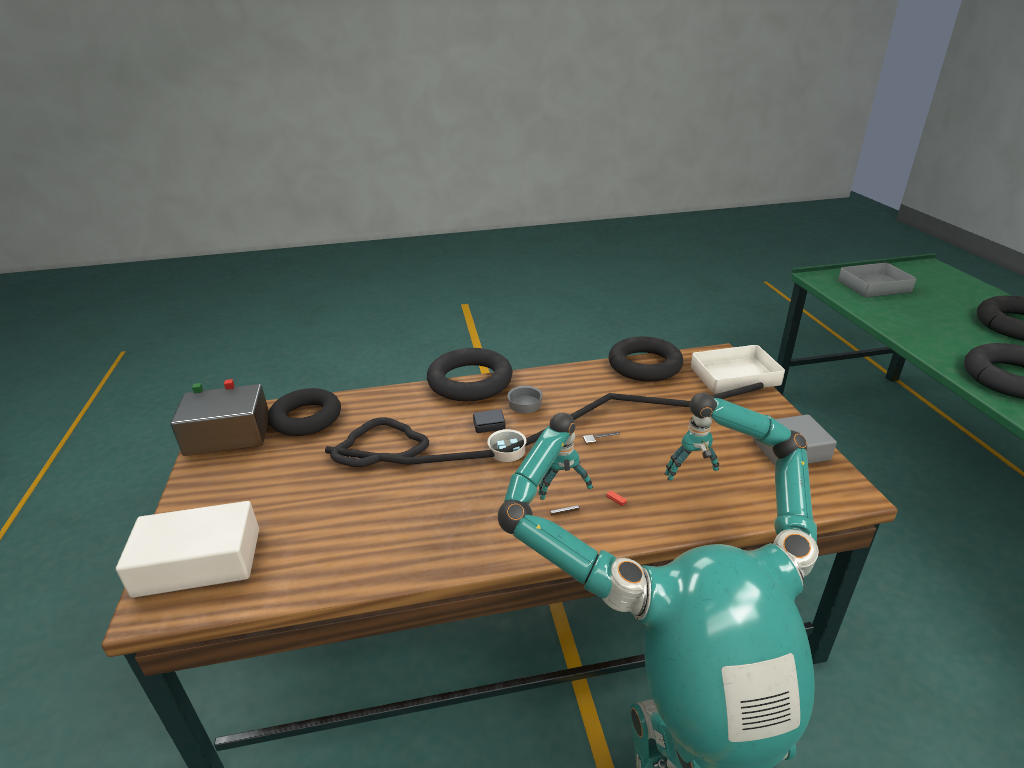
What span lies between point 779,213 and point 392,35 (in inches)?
182.04

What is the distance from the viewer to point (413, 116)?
252.43 inches

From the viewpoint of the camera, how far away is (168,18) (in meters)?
5.62

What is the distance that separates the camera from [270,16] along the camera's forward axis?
5752 millimetres

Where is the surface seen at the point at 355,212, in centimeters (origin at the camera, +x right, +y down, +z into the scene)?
(-167.0, -183.0, 679.7)

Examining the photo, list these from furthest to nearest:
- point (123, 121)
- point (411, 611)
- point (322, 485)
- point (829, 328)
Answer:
point (123, 121), point (829, 328), point (322, 485), point (411, 611)

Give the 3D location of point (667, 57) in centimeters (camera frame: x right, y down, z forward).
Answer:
(160.6, -337.1, 657.6)

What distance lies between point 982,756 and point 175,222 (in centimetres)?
727.6

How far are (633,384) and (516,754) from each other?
1509mm

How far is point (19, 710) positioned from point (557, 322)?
3956 millimetres

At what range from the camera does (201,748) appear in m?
2.10

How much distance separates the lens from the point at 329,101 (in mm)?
6199

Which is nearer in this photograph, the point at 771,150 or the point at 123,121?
the point at 123,121

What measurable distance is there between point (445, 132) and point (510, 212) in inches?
43.42

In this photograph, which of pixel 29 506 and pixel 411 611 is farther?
pixel 29 506

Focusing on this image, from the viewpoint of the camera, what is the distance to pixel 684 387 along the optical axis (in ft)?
9.02

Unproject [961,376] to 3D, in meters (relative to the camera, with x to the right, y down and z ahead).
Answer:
(1.949, -0.033, 2.762)

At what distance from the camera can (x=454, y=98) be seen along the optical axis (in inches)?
251.83

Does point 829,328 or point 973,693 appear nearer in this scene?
point 973,693

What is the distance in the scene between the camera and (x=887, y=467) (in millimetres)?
3557

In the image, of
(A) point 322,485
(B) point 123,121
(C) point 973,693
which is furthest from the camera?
(B) point 123,121

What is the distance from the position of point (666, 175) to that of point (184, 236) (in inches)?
206.87

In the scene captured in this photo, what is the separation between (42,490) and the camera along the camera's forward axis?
359.3 cm
